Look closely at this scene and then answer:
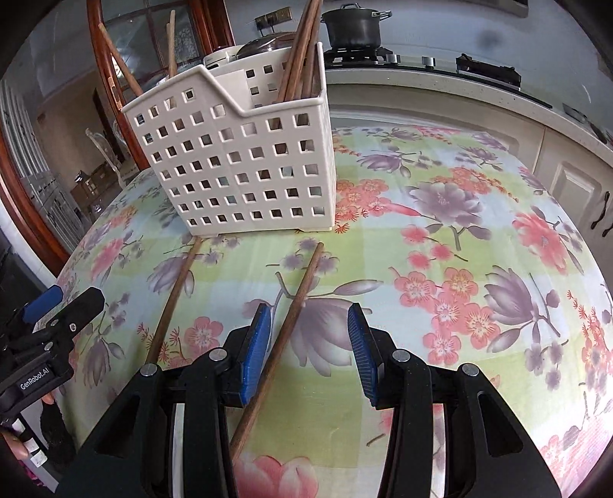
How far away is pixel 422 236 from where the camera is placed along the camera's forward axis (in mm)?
177

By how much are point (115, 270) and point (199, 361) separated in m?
0.247

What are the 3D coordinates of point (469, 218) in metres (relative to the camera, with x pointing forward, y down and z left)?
(0.181, -0.032, -0.150)

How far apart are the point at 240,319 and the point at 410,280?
119mm

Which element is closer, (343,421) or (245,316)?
(343,421)

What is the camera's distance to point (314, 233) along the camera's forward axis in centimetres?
19.9

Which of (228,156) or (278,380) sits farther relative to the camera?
(228,156)

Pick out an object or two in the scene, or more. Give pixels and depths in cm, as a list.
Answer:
- flowered tablecloth (459, 238): 16.9 cm

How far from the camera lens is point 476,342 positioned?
111 millimetres

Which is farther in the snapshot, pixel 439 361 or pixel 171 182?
pixel 171 182

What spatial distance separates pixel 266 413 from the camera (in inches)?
4.26

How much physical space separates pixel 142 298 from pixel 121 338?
4.6cm

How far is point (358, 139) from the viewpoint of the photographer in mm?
327

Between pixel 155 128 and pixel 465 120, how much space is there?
591 mm

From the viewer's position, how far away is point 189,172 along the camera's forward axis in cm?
16.1

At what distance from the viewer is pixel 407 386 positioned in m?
0.061

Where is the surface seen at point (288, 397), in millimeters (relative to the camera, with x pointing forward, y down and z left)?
(114, 80, 11)

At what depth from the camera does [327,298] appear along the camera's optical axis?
15.5 centimetres
